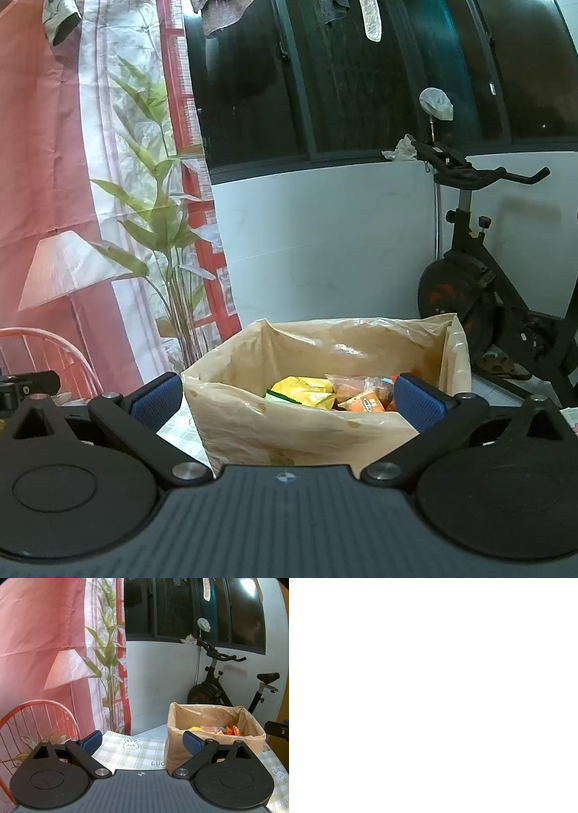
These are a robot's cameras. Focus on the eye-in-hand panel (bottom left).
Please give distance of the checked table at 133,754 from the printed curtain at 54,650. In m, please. Roughly 0.490m.
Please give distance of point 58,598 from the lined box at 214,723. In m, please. Roughly 0.719m.
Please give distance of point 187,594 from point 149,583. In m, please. Roughly 0.661m.
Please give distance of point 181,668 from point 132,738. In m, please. Roughly 1.173m.
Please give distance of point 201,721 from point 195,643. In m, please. Roughly 1.421m.
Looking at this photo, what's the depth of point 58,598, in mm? I'd say 289mm.
